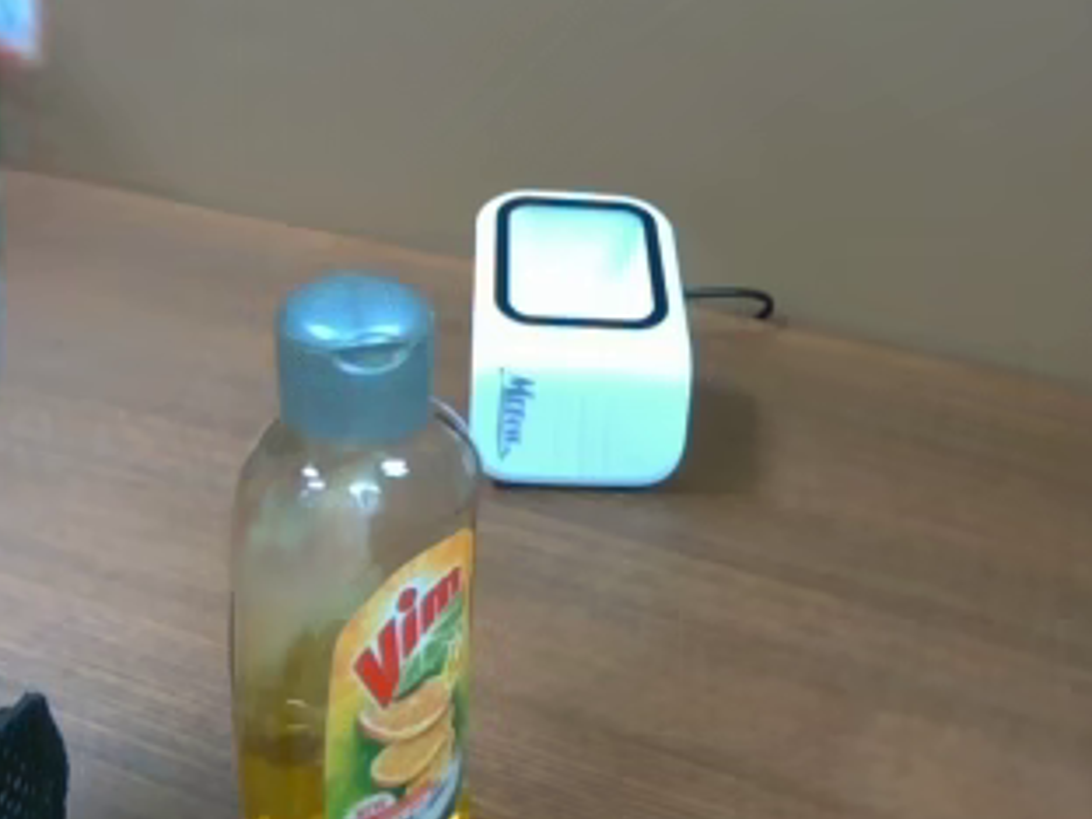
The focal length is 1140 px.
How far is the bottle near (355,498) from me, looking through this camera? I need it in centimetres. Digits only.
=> 22.9
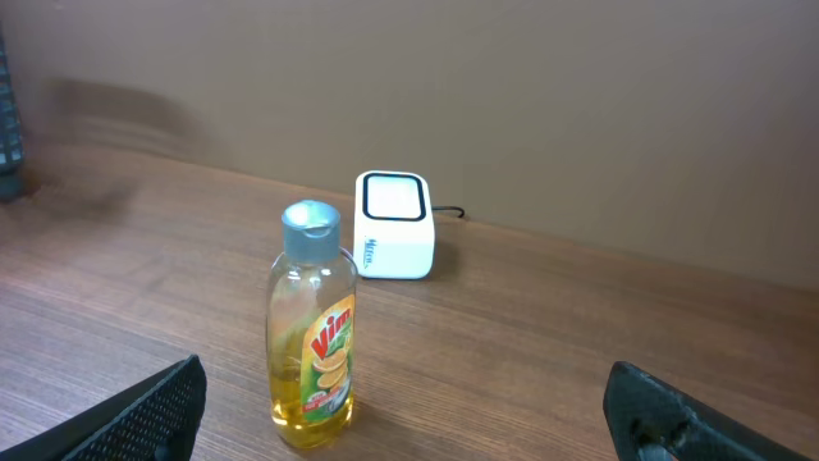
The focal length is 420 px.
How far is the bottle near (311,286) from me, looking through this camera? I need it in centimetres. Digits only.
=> 22.9
